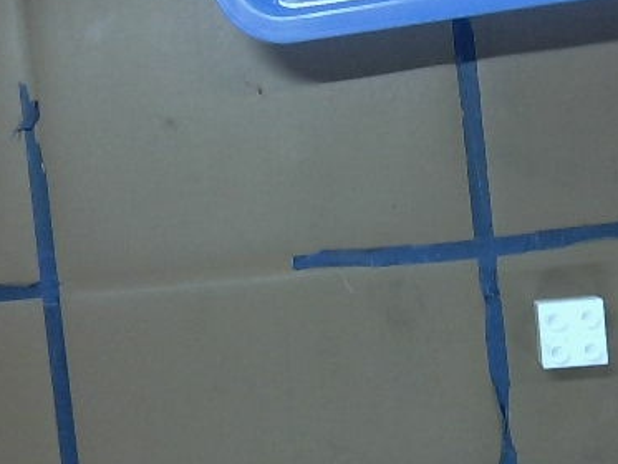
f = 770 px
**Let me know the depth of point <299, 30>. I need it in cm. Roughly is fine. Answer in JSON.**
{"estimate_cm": 38}

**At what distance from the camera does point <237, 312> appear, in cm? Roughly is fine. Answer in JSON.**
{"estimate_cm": 42}

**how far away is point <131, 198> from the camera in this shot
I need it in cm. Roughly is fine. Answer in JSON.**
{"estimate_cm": 43}

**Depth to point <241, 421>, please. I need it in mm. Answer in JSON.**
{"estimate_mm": 418}

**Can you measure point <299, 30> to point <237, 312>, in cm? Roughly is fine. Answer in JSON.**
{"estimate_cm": 15}

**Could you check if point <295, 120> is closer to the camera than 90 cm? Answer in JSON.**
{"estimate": true}

